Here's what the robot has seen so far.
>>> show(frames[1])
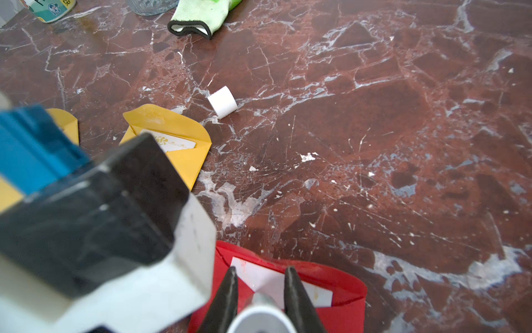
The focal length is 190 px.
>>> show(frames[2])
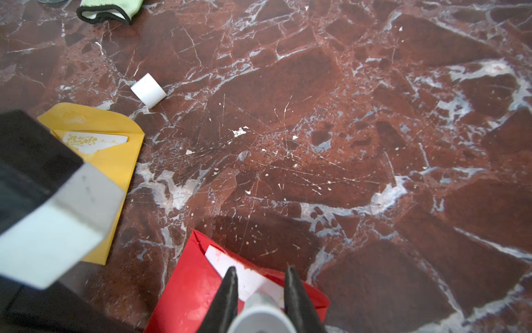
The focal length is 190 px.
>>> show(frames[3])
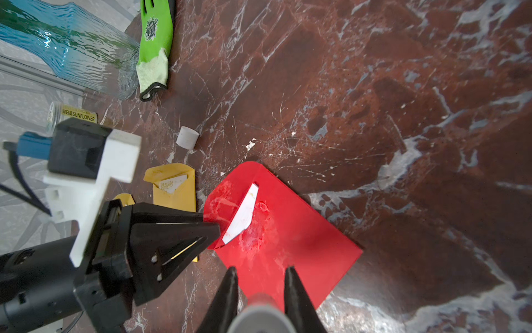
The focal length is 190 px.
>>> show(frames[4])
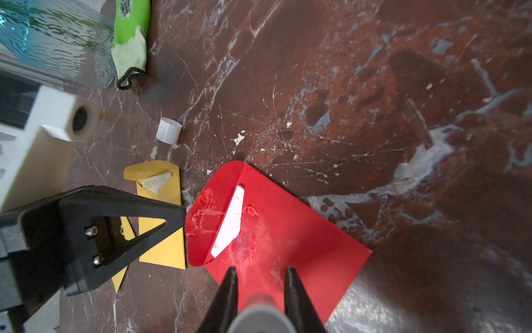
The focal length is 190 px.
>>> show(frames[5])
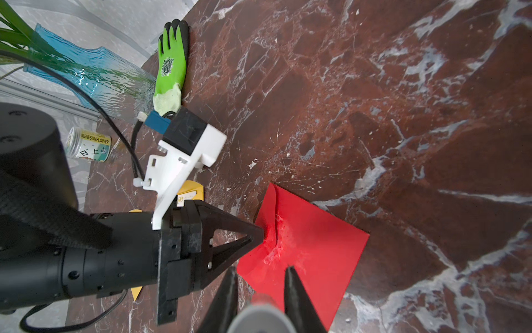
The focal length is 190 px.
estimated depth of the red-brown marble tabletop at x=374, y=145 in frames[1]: 0.163 m
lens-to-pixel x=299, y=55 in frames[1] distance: 0.221 m
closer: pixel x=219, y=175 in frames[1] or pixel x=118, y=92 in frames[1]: Pixel x=219, y=175 in frames[1]
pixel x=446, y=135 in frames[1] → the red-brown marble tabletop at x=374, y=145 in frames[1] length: 0.056 m
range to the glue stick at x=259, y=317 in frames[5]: 0.065 m
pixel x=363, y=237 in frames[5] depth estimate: 0.163 m
